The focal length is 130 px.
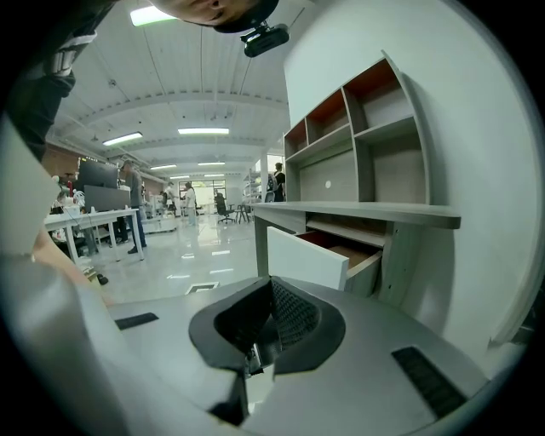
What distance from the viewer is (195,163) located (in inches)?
162.66

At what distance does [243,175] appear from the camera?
4.452 m

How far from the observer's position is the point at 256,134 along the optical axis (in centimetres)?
350.2

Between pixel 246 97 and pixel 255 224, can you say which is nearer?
pixel 255 224

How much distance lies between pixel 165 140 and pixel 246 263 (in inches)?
168.37

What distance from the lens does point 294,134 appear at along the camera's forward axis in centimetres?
87.9

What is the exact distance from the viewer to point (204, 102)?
5.693ft

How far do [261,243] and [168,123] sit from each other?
3697mm

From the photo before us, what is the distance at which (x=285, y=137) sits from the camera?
0.922 m

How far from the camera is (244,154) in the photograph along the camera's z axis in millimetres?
4494

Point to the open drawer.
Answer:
(306,260)

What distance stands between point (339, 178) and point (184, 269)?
70.36 inches

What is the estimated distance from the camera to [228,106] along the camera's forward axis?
2146mm

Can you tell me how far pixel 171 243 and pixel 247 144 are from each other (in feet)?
11.380

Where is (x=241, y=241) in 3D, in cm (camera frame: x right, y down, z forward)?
(-53.7, 47.4, 229.2)

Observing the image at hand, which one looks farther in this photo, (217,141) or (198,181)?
(198,181)

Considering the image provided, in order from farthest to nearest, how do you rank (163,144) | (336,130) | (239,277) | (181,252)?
1. (163,144)
2. (181,252)
3. (239,277)
4. (336,130)

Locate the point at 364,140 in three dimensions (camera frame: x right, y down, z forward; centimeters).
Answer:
(38.0, -30.1, 40.8)
